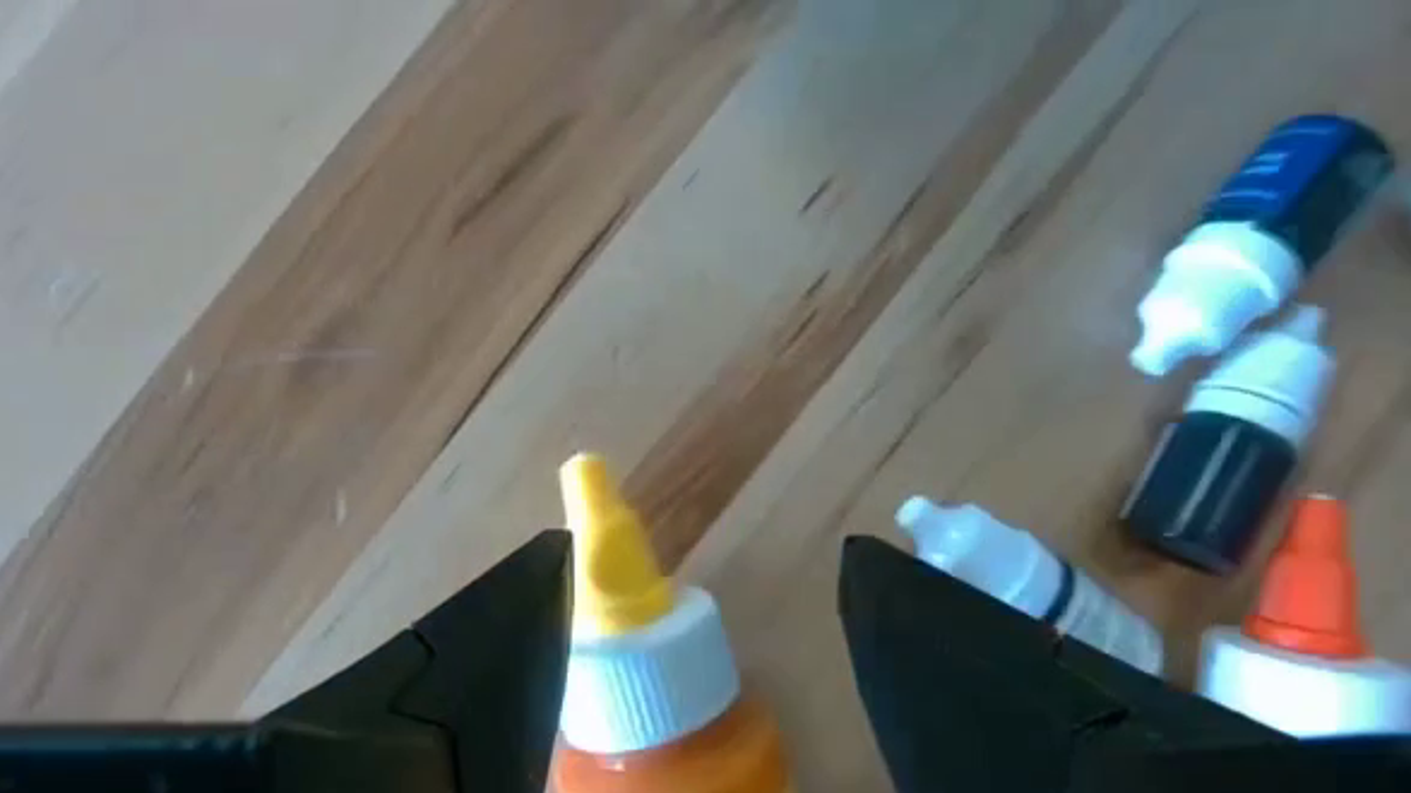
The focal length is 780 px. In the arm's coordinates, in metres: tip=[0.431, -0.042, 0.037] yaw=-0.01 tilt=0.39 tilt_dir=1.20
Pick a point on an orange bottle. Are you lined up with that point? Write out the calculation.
Orange bottle: at (650, 719)
Going straight down, the gripper lands at: (686, 551)
Offset right in the picture: about -0.010 m
Offset up in the picture: about -0.021 m
Picture right, in the arm's axes = (cos(yaw), sin(yaw)) = (cos(-0.01), sin(-0.01)) = (1.000, -0.010)
Picture up, in the arm's axes = (-sin(yaw), cos(yaw)) = (0.010, 1.000)
Move = offset right * picture right + offset up * picture up = -0.010 * (1.000, -0.010) + (-0.021) * (0.010, 1.000) = (-0.010, -0.021) m
Goal = tip + move = (0.431, -0.042) + (-0.010, -0.021) = (0.421, -0.063) m
Distance to move = sqrt((-0.010)^2 + (-0.021)^2) = 0.023 m
Lined up (within 0.02 m)? 0.023 >= 0.02, so no
